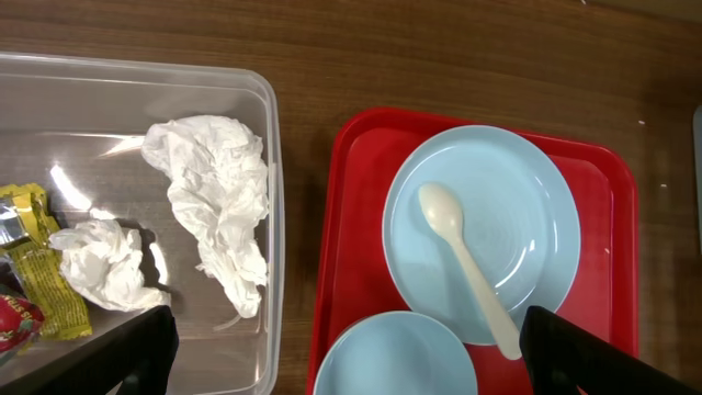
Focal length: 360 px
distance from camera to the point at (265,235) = 21.6 cm
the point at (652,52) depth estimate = 39.0 cm
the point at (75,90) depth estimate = 20.3 cm
